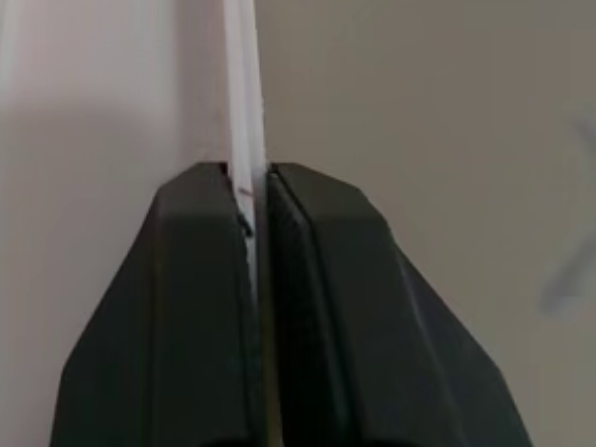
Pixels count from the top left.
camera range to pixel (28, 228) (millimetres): 107
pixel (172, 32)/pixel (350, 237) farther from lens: pixel (172, 32)
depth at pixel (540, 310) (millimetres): 103
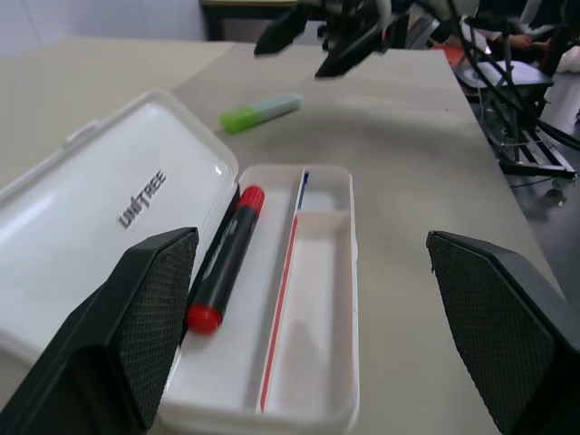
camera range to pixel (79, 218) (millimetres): 164
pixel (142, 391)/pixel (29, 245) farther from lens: pixel (29, 245)
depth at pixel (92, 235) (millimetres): 165
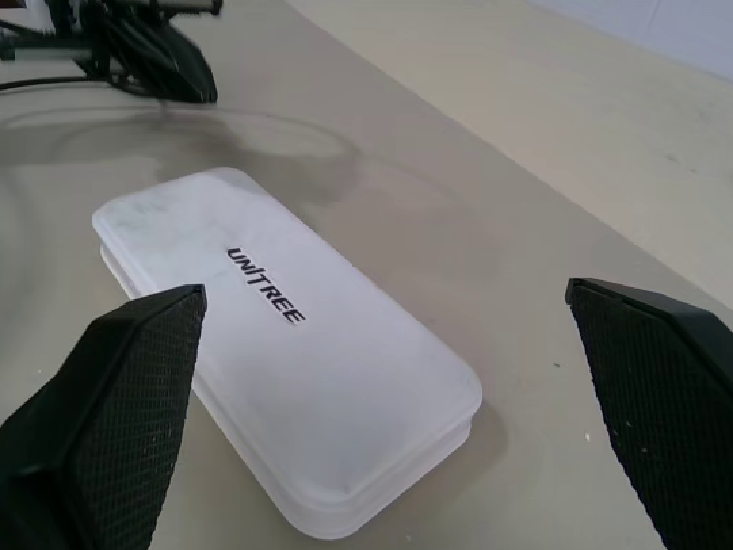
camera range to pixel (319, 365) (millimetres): 198
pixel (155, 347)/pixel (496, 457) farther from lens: pixel (496, 457)
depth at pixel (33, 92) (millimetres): 399
